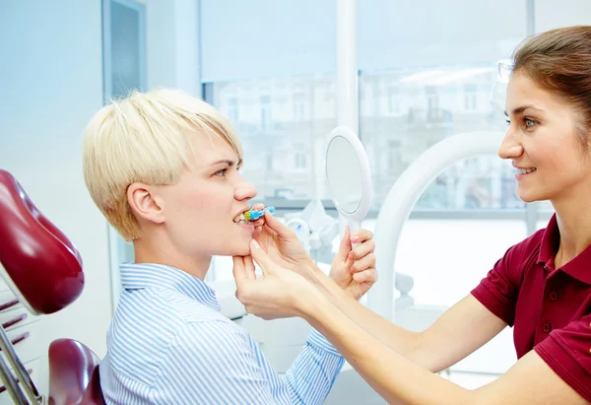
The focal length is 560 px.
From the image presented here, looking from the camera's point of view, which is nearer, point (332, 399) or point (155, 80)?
point (332, 399)

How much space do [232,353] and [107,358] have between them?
0.29 metres

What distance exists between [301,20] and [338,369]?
9.61ft

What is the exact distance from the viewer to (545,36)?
41.8 inches

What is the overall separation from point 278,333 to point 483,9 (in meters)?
2.46

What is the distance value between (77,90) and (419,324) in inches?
76.0

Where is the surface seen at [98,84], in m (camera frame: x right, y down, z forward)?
(-0.99, -0.59, 2.82)

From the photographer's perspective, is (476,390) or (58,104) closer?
(476,390)

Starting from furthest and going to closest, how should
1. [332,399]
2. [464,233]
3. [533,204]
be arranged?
1. [464,233]
2. [533,204]
3. [332,399]

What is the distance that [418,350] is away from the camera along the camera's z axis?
1.28 metres

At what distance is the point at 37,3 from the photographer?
2432mm

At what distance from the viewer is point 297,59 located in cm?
373

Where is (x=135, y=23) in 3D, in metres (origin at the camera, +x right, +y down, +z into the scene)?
(-0.93, -1.04, 3.25)

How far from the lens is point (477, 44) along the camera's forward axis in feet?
11.2

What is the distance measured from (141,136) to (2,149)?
5.23 ft

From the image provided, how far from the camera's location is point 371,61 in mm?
3598

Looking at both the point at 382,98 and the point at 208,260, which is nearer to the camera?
the point at 208,260

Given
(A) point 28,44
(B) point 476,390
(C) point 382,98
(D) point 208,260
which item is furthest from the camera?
(C) point 382,98

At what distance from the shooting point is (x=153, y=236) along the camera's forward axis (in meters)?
1.03

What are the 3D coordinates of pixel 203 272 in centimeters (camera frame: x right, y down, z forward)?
(-18, 13, 107)

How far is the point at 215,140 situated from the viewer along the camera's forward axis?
1.02m

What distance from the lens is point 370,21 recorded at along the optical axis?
3561mm

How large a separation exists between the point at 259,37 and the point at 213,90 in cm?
57
